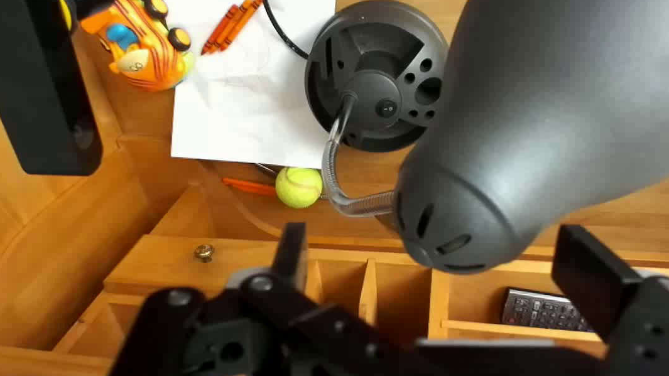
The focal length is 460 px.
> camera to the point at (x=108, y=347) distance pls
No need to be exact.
The depth is 52 centimetres.
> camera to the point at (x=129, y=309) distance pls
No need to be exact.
The depth is 53 centimetres.
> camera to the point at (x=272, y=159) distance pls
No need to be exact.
The depth is 64 centimetres.
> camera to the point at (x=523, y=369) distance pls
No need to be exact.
The depth is 9 centimetres.
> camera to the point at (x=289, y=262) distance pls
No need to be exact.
The depth is 13 centimetres.
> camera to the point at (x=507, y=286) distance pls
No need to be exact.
The depth is 49 centimetres.
